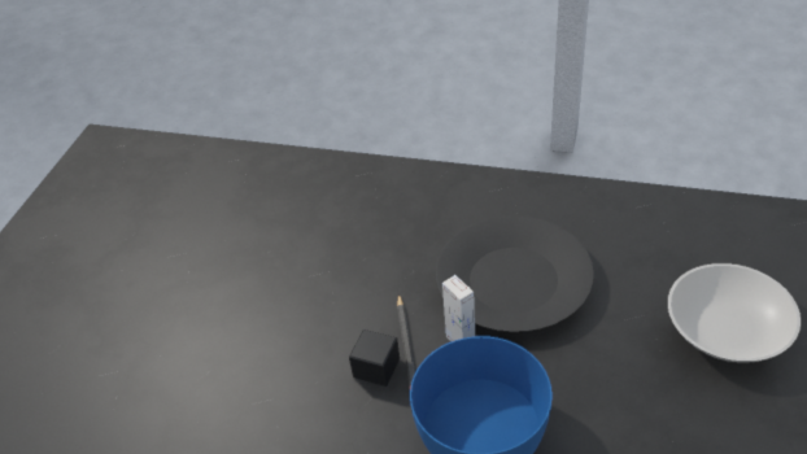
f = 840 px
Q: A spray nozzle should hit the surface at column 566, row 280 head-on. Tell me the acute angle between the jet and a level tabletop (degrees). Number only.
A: 65
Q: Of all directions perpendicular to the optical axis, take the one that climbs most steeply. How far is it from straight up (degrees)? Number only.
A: 44
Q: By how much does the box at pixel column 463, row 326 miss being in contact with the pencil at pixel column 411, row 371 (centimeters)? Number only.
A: 4
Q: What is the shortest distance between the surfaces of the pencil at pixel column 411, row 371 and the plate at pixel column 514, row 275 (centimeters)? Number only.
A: 4
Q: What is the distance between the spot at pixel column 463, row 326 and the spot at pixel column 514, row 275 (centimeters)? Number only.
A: 12
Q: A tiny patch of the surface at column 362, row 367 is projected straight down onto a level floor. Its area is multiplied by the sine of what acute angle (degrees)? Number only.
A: 1
